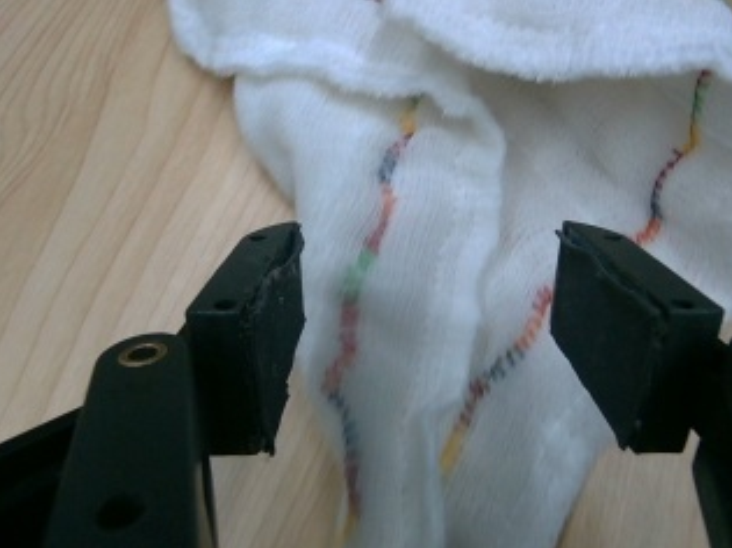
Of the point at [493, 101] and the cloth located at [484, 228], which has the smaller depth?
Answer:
The cloth located at [484, 228] is closer to the camera.
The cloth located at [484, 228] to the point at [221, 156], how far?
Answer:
I'd say 8.5 centimetres.
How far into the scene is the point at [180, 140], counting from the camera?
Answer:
Approximately 16.2 centimetres.
